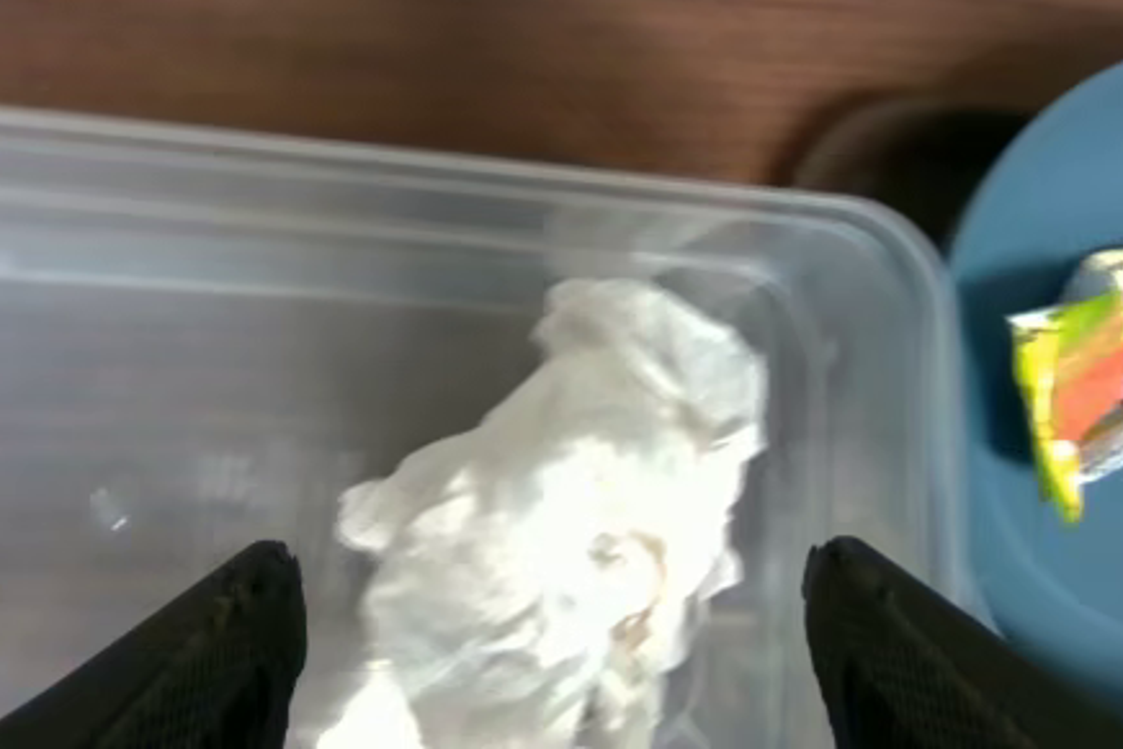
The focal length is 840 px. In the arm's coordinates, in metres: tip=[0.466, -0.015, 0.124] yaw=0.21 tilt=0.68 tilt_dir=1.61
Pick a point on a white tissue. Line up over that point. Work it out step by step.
White tissue: at (539, 528)
Where the gripper would land: (492, 535)
Error right in the picture ~ 0.009 m
Error up in the picture ~ 0.001 m
Picture right, in the arm's axes = (cos(yaw), sin(yaw)) = (cos(0.21), sin(0.21)) = (0.978, 0.208)
Picture up, in the arm's axes = (-sin(yaw), cos(yaw)) = (-0.208, 0.978)
Move = error right * picture right + error up * picture up = 0.009 * (0.978, 0.208) + 0.001 * (-0.208, 0.978) = (0.009, 0.003) m
Goal = tip + move = (0.466, -0.015) + (0.009, 0.003) = (0.475, -0.012) m
Distance to move = sqrt(0.009**2 + 0.003**2) = 0.009 m
Lined up before the move (within 0.02 m)? 0.009 < 0.02, so yes
